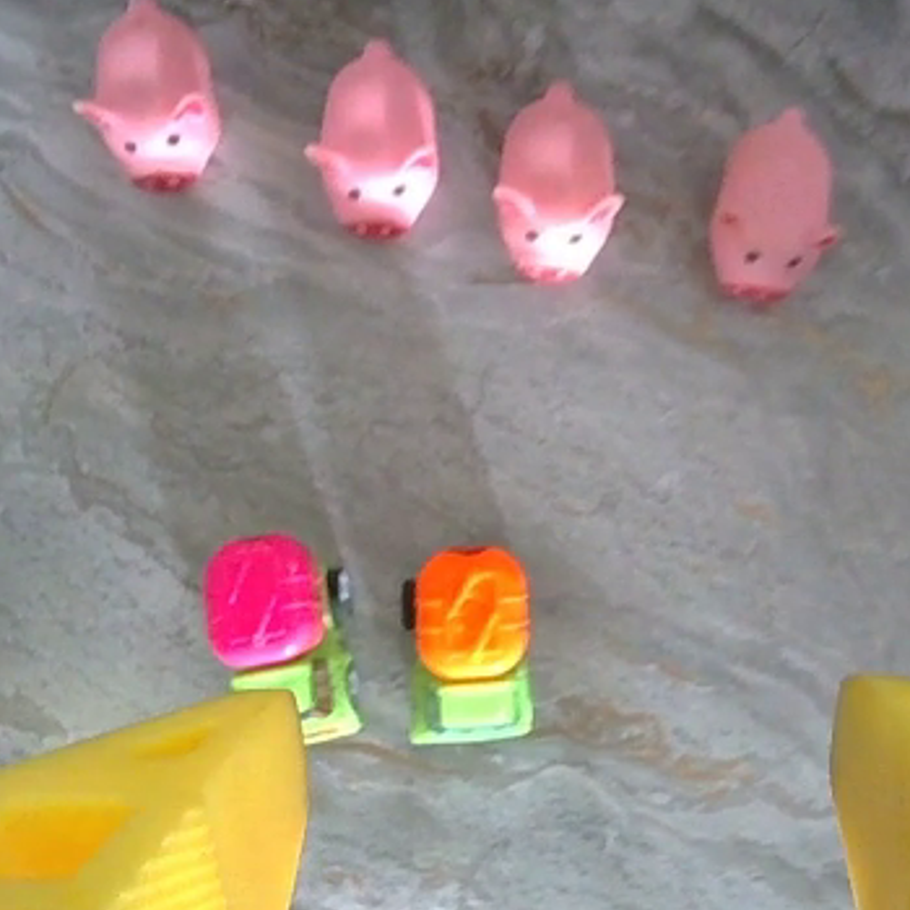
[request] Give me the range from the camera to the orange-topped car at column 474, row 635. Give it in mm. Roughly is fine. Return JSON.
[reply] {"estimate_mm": 229}
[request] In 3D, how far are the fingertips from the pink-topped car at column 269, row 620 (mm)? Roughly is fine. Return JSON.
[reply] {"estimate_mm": 154}
